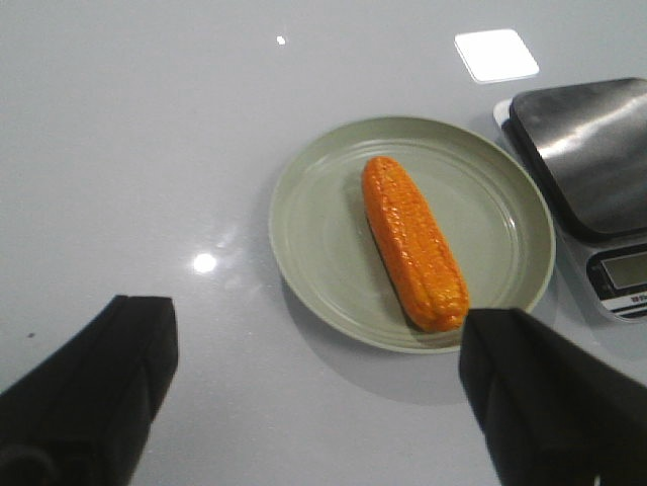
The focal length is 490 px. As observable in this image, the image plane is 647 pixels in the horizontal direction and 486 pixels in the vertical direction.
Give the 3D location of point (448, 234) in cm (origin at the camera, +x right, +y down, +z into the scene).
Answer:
(9.1, 1.0, 36.3)

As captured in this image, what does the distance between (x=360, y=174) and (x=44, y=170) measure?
25.0cm

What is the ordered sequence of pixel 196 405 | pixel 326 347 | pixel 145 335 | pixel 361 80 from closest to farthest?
pixel 145 335
pixel 196 405
pixel 326 347
pixel 361 80

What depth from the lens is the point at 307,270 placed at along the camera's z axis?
1.117 ft

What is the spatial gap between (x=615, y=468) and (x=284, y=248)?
10.95 inches

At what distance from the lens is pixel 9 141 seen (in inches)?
16.21

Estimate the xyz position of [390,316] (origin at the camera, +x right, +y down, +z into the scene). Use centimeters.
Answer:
(4.4, 6.3, 32.7)

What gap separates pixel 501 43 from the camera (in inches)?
19.68

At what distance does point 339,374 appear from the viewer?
1.027 feet

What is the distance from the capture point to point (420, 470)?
0.285m

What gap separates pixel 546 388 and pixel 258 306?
0.268m

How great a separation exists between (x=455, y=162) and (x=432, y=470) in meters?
0.223

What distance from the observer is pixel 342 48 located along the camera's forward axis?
0.489 meters

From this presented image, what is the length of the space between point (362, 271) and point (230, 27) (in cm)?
30.4

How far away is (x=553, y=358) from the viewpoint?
3.36 inches

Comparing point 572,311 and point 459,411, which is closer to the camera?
point 459,411

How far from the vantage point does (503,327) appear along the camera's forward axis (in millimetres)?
98

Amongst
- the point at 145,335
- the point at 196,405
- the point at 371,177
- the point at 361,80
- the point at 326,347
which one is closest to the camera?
the point at 145,335

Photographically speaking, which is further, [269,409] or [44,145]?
[44,145]

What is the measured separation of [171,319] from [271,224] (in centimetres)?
23.3

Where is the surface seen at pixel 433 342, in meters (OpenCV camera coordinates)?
(0.068, 0.076, 0.310)

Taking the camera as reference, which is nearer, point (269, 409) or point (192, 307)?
point (269, 409)

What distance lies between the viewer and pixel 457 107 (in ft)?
1.461
